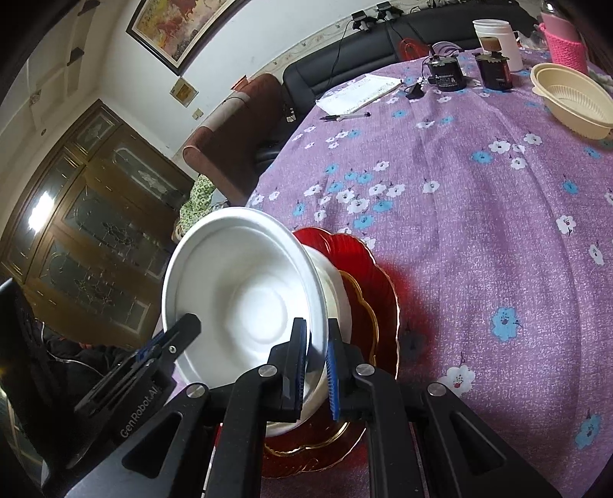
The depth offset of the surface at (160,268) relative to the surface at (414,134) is 239.4 cm.
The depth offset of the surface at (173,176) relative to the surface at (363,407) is 267.6 cm.
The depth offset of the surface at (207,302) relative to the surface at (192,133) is -206.5 cm.
